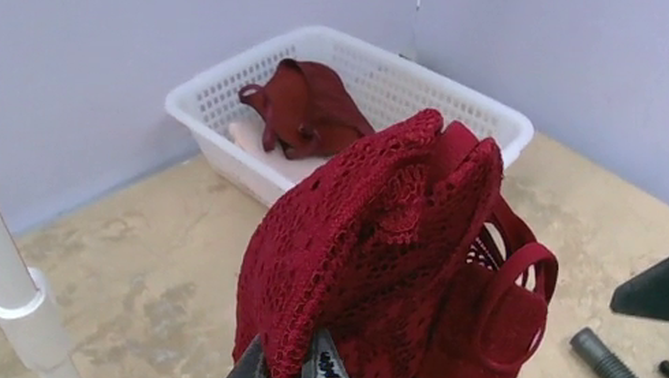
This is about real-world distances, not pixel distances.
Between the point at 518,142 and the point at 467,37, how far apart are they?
12.91 inches

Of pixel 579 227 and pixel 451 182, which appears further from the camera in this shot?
pixel 579 227

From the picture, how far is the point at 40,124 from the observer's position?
0.636 meters

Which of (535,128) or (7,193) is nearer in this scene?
(7,193)

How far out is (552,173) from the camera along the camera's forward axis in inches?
29.27

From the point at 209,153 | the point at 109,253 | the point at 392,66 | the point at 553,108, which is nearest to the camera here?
the point at 109,253

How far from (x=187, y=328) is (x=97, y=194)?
9.92 inches

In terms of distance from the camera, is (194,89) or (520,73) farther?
(520,73)

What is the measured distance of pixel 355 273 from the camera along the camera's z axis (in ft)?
0.403

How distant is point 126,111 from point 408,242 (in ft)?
2.089

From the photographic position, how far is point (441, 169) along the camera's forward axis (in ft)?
0.436

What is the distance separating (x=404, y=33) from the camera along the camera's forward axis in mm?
957

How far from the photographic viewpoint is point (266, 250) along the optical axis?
140 millimetres

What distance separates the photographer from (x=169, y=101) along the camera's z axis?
66.0cm

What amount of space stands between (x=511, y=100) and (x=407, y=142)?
2.600ft

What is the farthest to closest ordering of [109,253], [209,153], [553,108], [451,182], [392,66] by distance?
[553,108] > [392,66] > [209,153] > [109,253] > [451,182]

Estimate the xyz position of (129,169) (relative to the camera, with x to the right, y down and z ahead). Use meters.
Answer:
(-0.258, -0.023, 0.738)

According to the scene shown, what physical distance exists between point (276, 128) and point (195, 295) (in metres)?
0.222

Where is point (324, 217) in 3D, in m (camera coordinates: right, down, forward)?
(-0.002, 0.006, 0.125)

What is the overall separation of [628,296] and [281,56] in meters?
0.577

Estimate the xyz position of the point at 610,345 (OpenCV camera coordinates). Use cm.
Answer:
(26.5, 15.1, 55.2)

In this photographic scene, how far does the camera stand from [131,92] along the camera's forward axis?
2.266ft

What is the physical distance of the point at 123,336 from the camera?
0.549m
